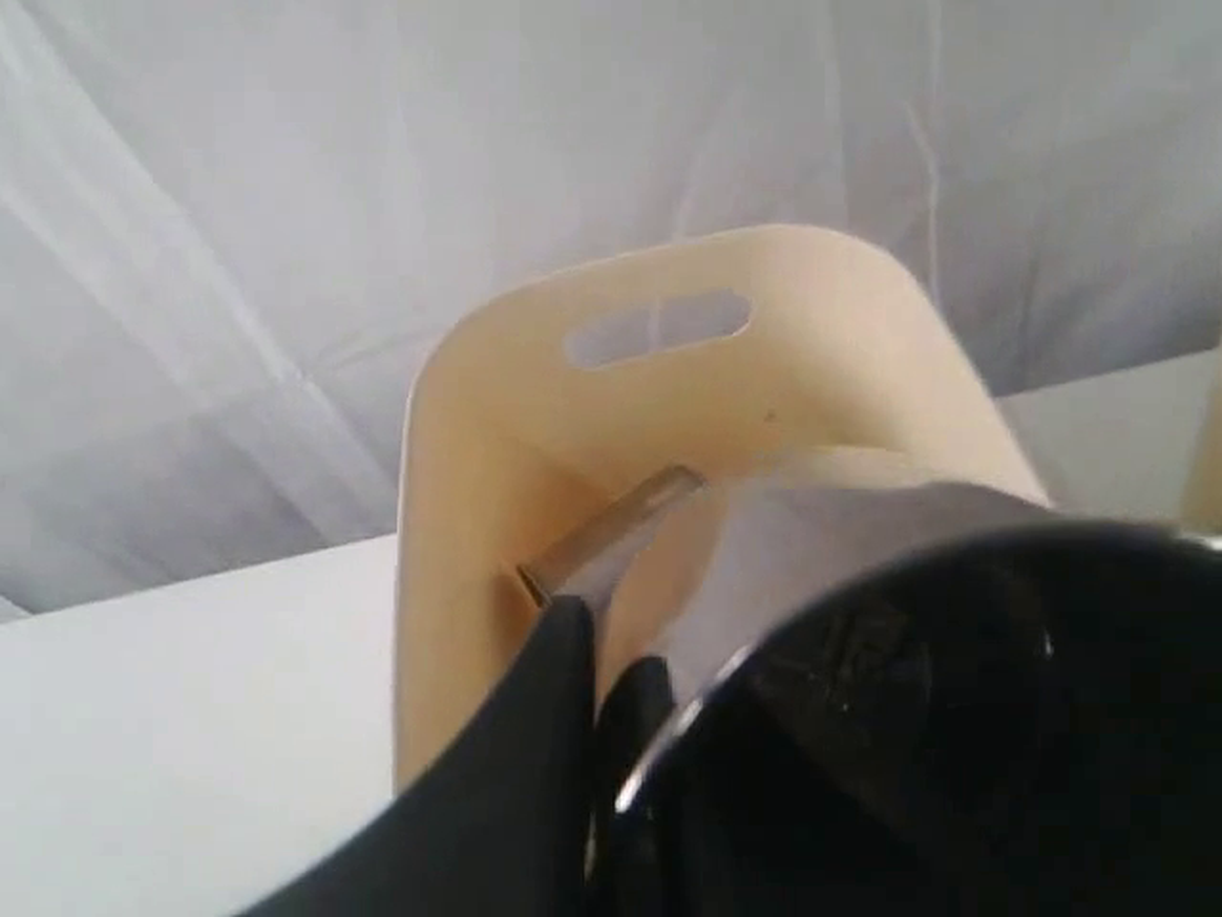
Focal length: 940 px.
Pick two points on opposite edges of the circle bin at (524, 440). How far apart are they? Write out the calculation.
Actual span ≈ 18.4 cm
Edges: (400, 564), (943, 324)
Span in the image = √((943 - 400)² + (564 - 324)²) = 594 px
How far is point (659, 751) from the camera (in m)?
0.081
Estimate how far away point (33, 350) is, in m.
0.450
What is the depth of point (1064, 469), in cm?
42.2
